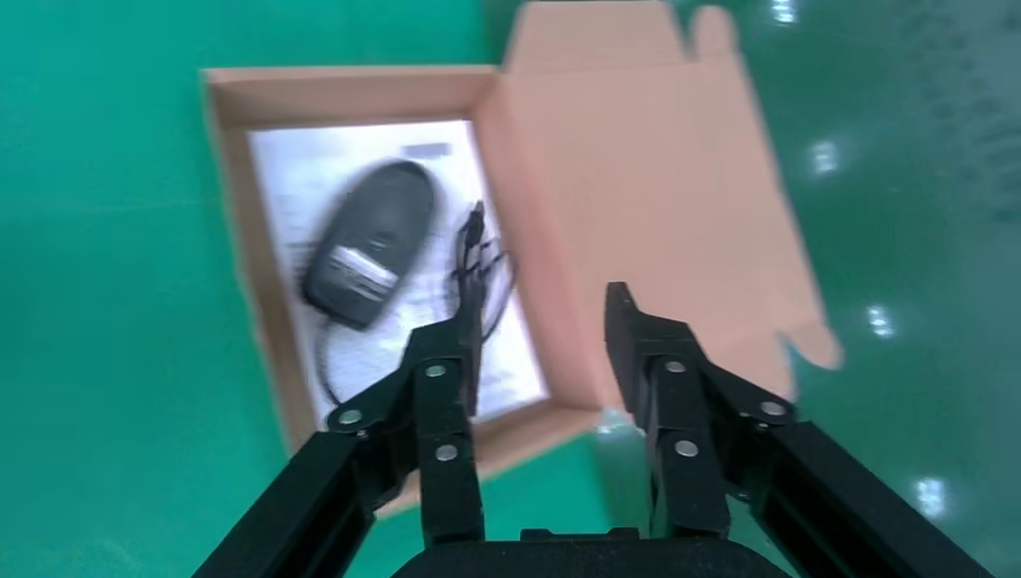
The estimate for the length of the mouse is 115 millimeters.
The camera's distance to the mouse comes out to 325 millimeters.
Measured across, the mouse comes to 57 millimeters.
